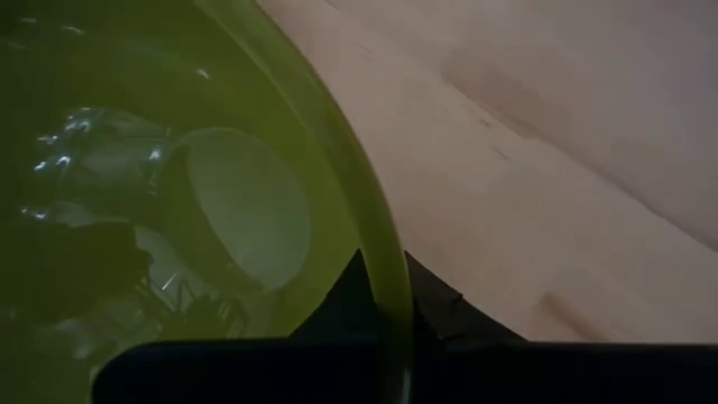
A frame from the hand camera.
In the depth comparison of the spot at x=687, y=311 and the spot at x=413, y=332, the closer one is the spot at x=413, y=332.
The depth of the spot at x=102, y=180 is 0.14 meters.
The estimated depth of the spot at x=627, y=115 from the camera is 0.20 meters.
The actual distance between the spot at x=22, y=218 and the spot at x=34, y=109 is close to 0.04 meters.
